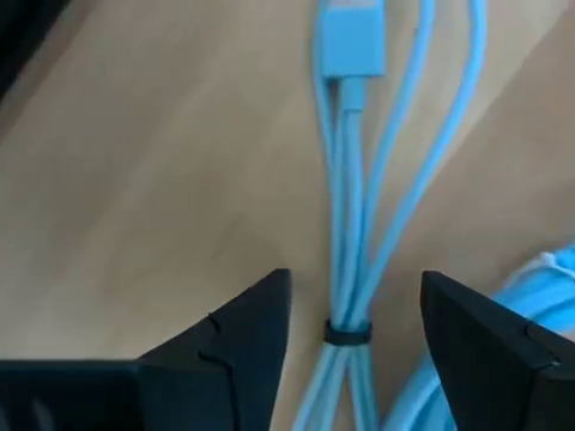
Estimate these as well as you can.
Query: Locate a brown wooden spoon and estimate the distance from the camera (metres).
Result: The camera can't see the brown wooden spoon from here.
Query: the depth at the plug, in metres? Round it.
Result: That's 0.09 m.
Query: So how far away from us is the point at (412, 406) in this picture, in metres? Round it.
Result: Approximately 0.11 m.
Query: From this vantage point, how far off is the point at (423, 307), in metres? Round it.
Result: I'd say 0.10 m.
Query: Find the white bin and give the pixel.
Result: The camera can't see the white bin from here.
